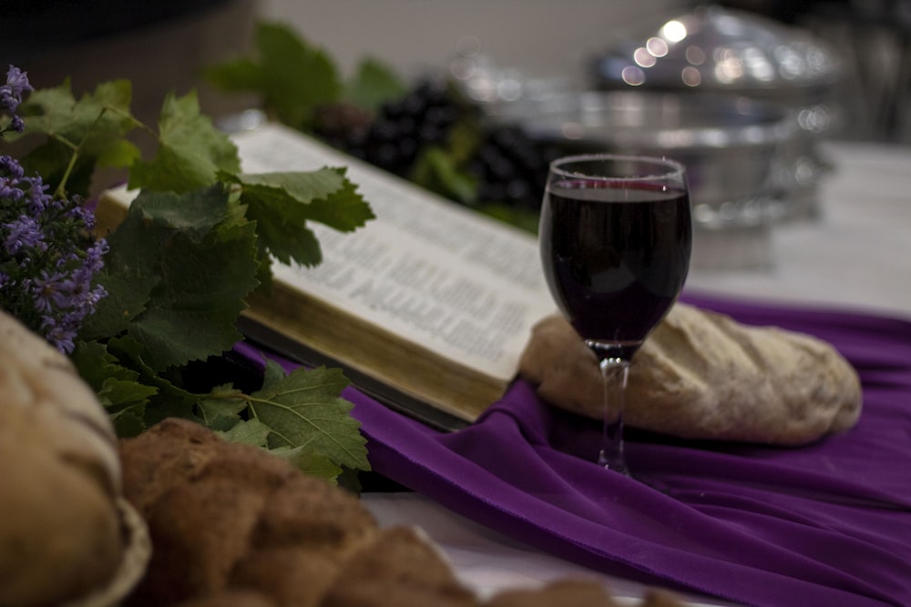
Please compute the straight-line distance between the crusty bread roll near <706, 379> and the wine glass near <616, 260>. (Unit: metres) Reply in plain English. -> The actual distance between the crusty bread roll near <706, 379> and the wine glass near <616, 260> is close to 0.087 metres.
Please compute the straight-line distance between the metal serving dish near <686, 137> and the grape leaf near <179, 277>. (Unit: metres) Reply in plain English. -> The actual distance between the metal serving dish near <686, 137> and the grape leaf near <179, 277> is close to 0.566 metres.
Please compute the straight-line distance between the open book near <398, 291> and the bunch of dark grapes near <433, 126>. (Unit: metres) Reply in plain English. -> The actual distance between the open book near <398, 291> and the bunch of dark grapes near <433, 126> is close to 0.421 metres.
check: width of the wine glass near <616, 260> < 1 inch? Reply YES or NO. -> NO
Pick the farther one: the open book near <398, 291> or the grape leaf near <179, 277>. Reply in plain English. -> Comparing how far the open book near <398, 291> and the grape leaf near <179, 277> are from the camera, the farther is the open book.
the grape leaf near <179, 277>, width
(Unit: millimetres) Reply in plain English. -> To grasp the grape leaf near <179, 277>, the gripper must open about 83 millimetres.
